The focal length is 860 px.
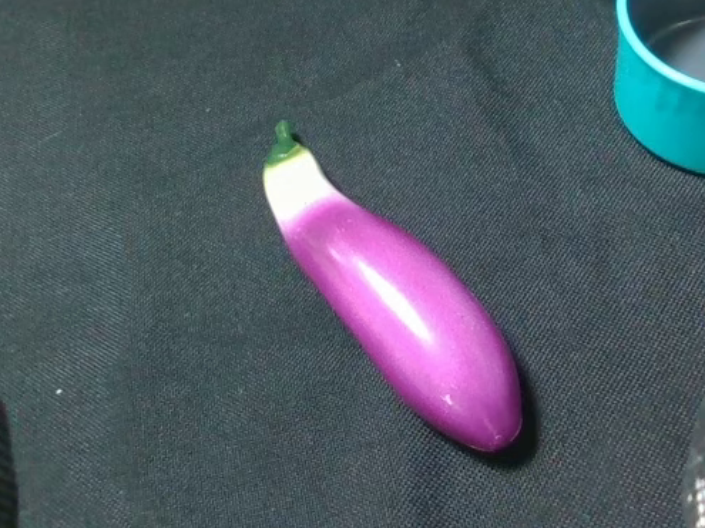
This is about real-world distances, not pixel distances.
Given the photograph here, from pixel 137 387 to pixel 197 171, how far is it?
12.0cm

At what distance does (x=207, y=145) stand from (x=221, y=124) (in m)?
0.015

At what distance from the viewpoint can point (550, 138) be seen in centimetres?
41.9

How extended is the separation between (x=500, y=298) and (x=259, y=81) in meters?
0.185

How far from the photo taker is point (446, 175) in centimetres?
41.9

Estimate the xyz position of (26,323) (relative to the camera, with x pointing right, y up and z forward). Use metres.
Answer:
(-0.158, -0.029, 0.416)

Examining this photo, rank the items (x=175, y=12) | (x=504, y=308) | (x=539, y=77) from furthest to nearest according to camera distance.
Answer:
(x=175, y=12)
(x=539, y=77)
(x=504, y=308)

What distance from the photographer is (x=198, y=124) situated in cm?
46.2

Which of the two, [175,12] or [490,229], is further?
[175,12]

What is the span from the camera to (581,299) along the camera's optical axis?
1.238 ft

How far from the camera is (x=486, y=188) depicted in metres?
0.412

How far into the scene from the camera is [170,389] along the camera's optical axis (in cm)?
38.4

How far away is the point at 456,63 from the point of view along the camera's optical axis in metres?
0.453

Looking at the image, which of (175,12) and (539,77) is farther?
(175,12)

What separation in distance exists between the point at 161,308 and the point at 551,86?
22.1 cm

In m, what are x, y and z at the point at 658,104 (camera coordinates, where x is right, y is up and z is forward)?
(0.127, 0.067, 0.367)

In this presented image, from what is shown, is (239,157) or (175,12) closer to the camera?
(239,157)

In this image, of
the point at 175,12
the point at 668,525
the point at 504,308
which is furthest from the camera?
the point at 175,12

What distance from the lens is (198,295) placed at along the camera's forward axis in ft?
1.335

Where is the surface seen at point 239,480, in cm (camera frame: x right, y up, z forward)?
(-4.6, -8.9, 35.9)

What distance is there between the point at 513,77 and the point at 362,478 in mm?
217

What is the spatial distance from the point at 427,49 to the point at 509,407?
216 mm

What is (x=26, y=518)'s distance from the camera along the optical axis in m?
0.366
